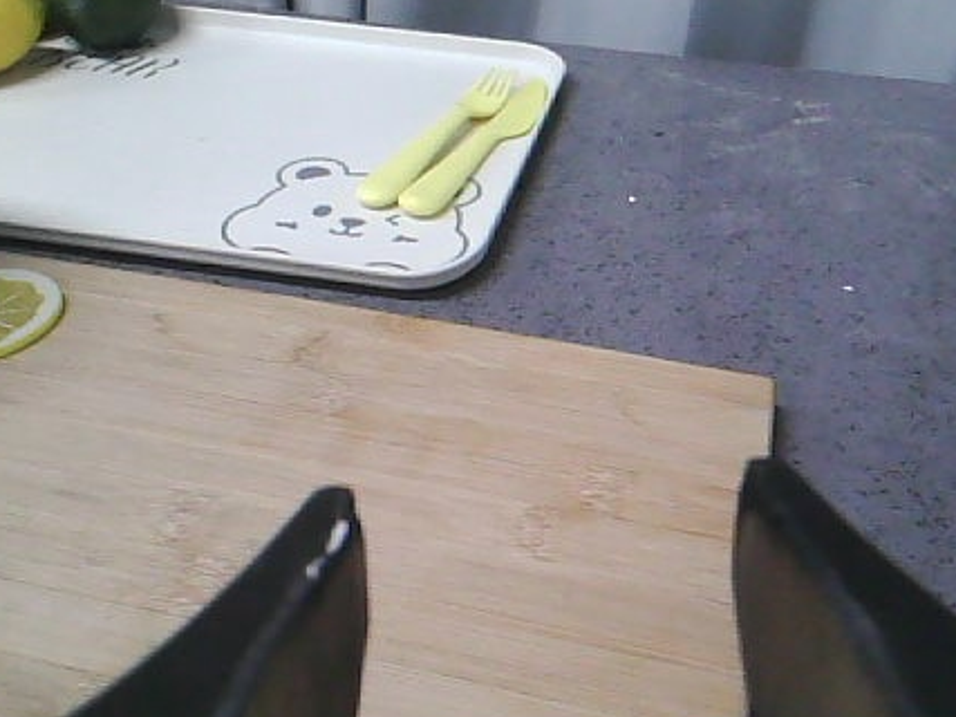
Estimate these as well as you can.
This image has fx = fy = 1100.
Prompt: 40 centimetres forward along the gripper axis — would that still leave it short of the wooden cutting board @ <43, 505>? Return a boolean.
Response: False

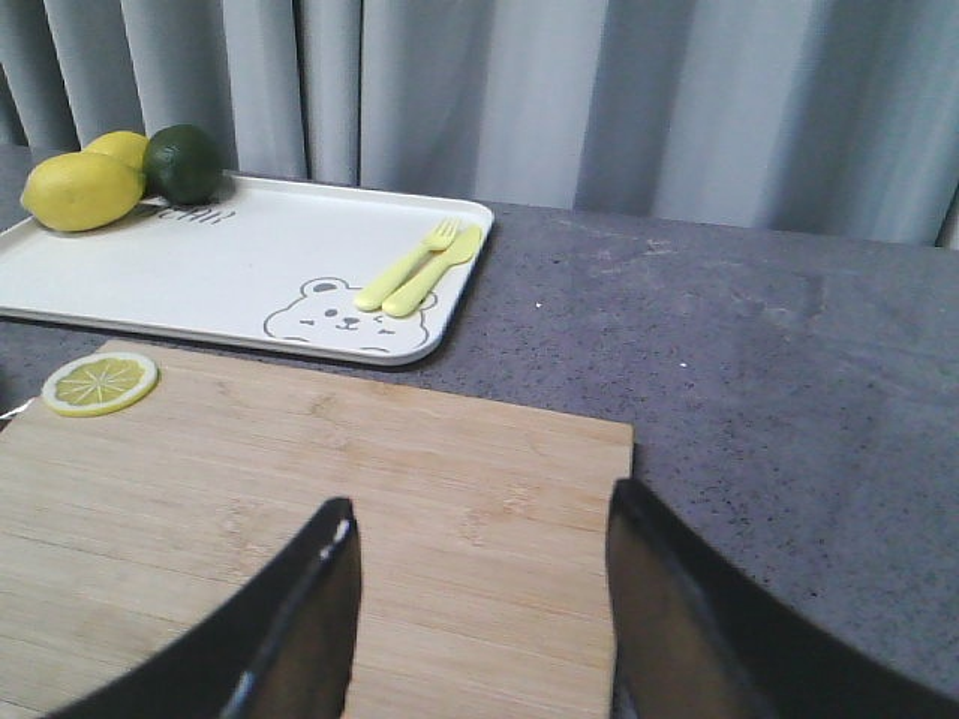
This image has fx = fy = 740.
Prompt: 44 centimetres forward along the gripper axis — would that still leave it short of the wooden cutting board @ <144, 510>? Return a boolean.
Response: False

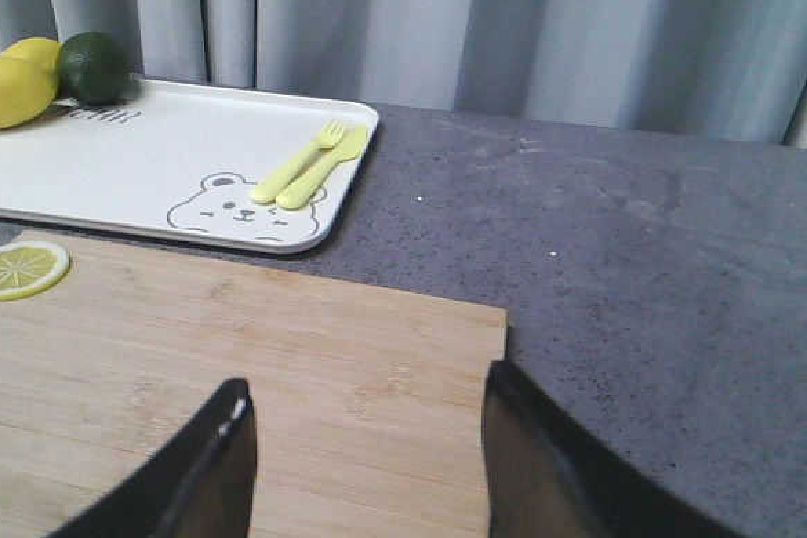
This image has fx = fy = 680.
Prompt: 48 centimetres forward along the gripper axis — would that still leave it short of the wooden cutting board @ <57, 388>? Return a boolean.
Response: False

